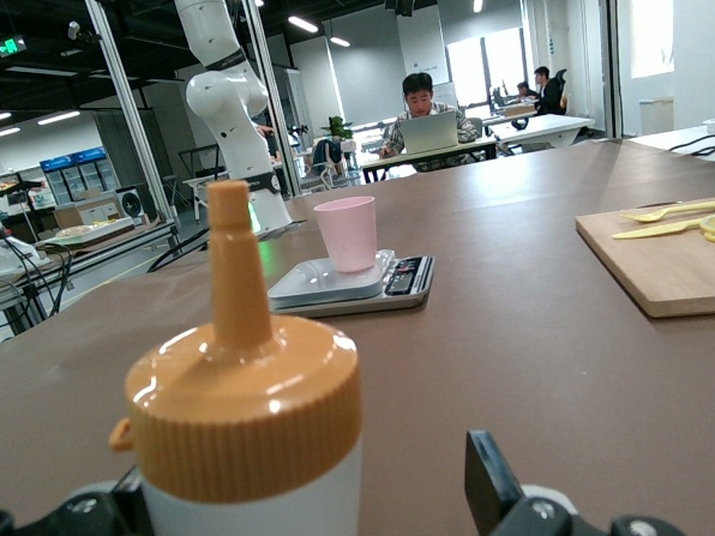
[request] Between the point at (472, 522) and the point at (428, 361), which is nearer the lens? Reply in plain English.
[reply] I'd say the point at (472, 522).
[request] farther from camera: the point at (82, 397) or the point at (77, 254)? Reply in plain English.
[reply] The point at (77, 254) is further away.
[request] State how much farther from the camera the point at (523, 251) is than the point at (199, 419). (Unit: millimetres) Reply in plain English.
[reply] Close to 555 millimeters.
